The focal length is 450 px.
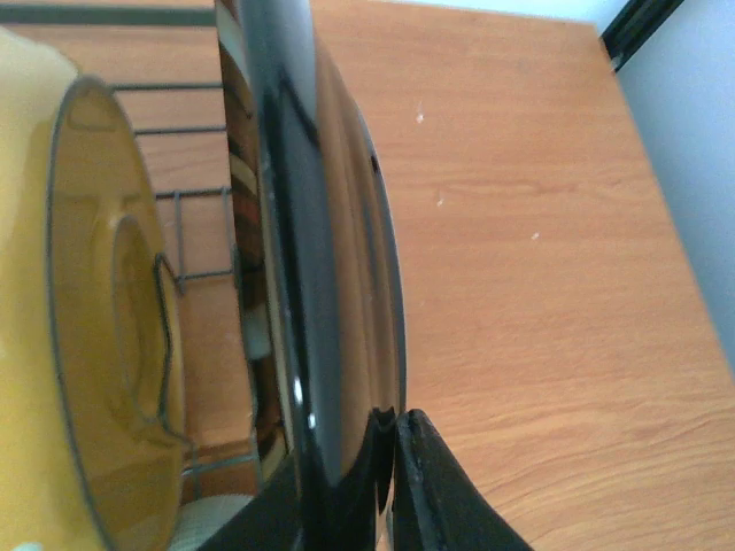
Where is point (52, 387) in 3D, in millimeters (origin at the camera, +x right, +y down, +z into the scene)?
(-62, 23, 88)

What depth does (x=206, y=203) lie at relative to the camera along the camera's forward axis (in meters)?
0.30

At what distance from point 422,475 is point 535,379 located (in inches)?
10.17

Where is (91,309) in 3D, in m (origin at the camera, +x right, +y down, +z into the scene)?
(-0.069, 0.009, 0.112)

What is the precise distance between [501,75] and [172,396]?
1.208ft

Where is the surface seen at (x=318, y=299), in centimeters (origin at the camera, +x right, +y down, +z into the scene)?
(-0.7, 0.4, 6.5)

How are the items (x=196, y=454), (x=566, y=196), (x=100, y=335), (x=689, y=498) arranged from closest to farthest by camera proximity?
(x=100, y=335)
(x=196, y=454)
(x=689, y=498)
(x=566, y=196)

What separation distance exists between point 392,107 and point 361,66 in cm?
4.6

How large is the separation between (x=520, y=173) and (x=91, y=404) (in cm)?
33.7

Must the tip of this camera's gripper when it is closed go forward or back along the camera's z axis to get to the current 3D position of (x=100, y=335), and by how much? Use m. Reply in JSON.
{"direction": "forward", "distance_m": 0.021}

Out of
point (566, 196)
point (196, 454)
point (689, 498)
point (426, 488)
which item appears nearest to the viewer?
point (426, 488)

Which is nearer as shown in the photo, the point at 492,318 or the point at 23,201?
the point at 23,201

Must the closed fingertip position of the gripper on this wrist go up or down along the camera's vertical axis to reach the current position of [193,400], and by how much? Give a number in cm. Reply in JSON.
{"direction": "down", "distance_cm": 3.9}

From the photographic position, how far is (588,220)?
356mm

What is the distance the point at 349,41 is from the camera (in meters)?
0.38

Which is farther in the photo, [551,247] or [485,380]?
[551,247]

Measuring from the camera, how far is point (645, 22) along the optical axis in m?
0.45

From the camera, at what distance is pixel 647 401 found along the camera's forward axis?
308mm

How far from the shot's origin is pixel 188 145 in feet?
1.02

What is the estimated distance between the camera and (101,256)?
126 mm

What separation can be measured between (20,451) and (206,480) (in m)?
0.17

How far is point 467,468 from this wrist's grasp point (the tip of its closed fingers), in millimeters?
201

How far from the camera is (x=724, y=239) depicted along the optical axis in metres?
0.39

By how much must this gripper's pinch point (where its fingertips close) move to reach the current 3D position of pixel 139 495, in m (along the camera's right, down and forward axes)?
(-0.070, 0.034, 0.038)

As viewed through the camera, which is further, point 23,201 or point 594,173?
point 594,173

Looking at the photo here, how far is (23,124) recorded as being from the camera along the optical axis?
9.5 centimetres

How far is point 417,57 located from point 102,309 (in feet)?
1.15
